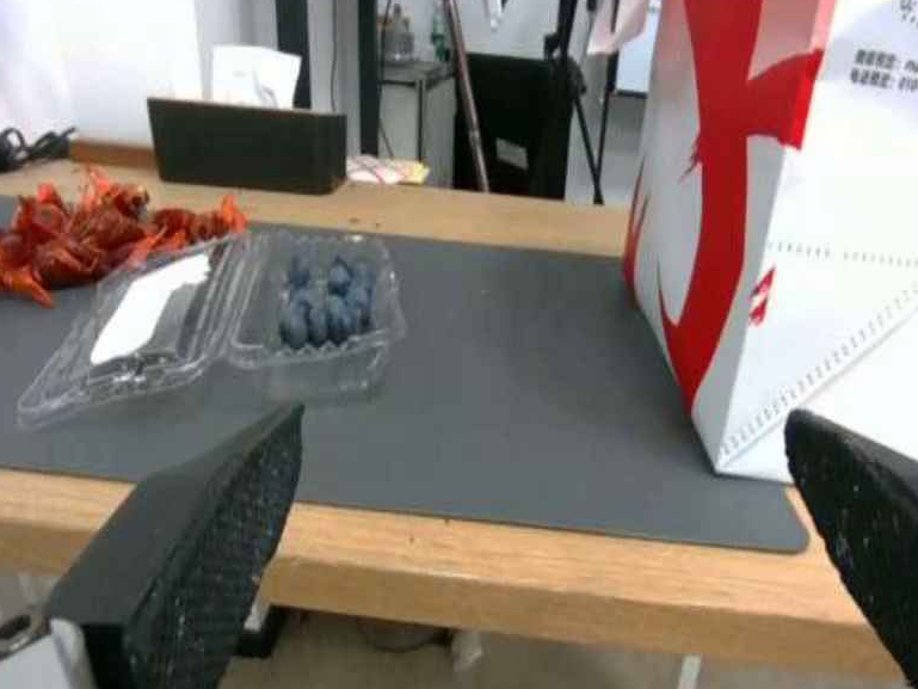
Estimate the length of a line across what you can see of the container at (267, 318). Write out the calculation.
True span: about 22.2 cm
Edge pixels: (64, 338), (401, 305)
Apparent span = sqrt((401 - 64)^2 + (338 - 305)^2) = 339 px
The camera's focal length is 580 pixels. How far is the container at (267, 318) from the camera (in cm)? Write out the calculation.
Depth = focal length * true span / apparent span = 580 * 22.2 / 339 = 38.0 cm
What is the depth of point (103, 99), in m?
0.822
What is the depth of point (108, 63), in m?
0.806
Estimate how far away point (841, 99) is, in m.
0.253
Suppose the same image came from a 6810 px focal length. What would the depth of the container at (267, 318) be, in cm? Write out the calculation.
Depth = focal length * true span / apparent span = 6810 * 22.2 / 339 = 446.0 cm
